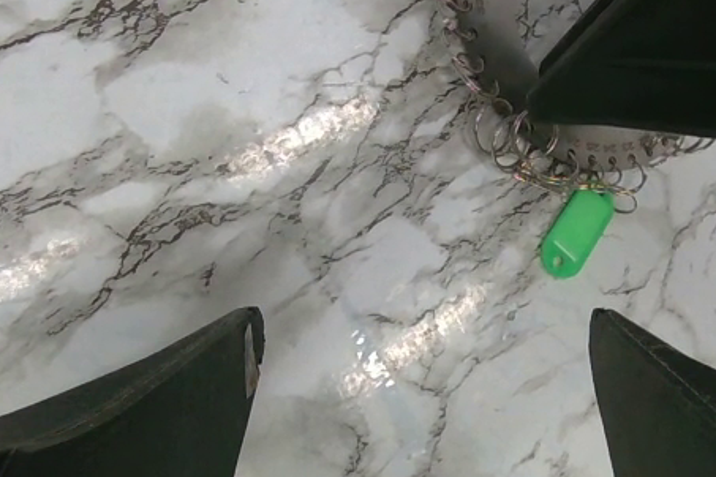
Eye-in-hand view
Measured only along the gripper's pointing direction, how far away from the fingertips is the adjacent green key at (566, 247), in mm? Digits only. 89
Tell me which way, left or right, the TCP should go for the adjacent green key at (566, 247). right
